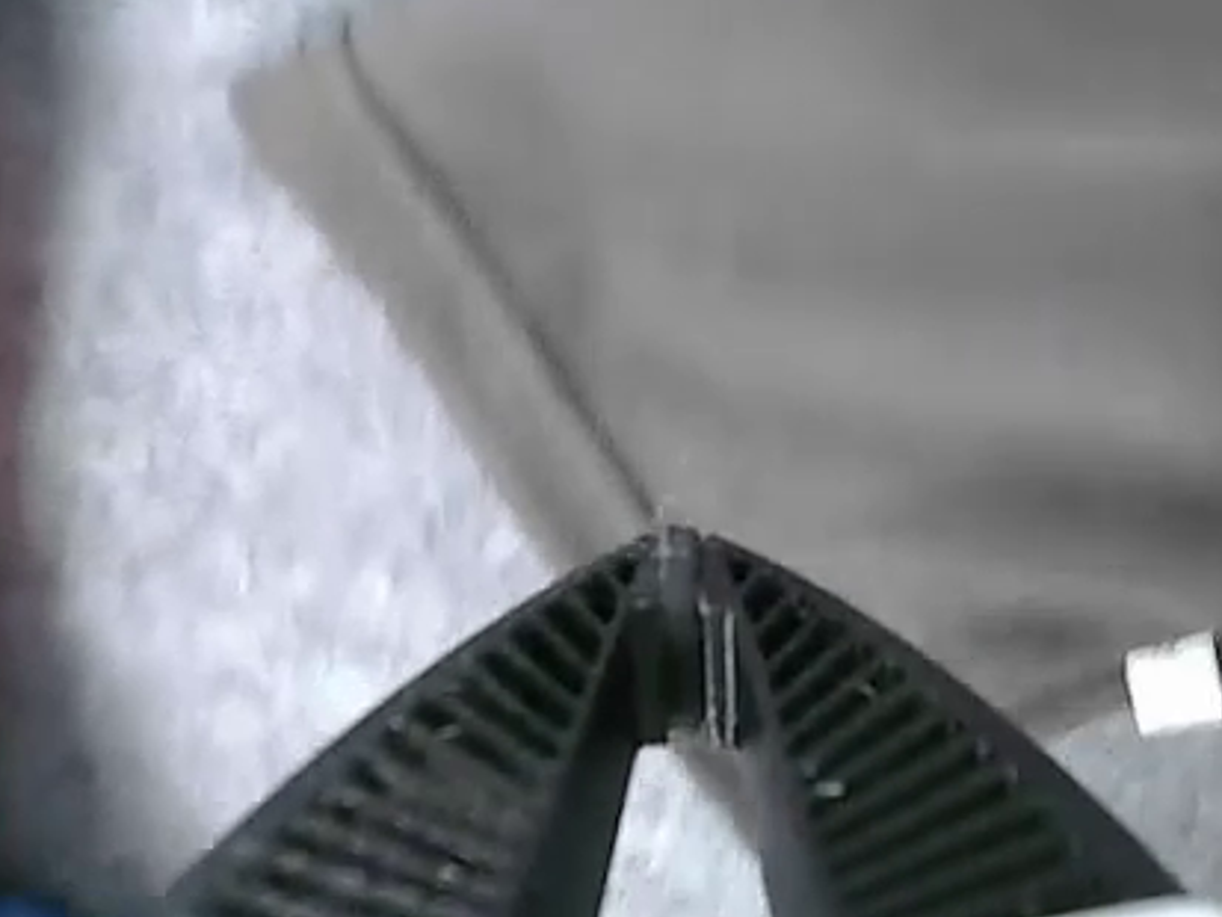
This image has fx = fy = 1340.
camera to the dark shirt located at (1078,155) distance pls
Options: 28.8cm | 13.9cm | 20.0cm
20.0cm
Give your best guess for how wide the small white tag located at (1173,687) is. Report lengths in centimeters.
1.6cm
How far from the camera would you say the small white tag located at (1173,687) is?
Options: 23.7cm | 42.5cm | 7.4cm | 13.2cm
23.7cm
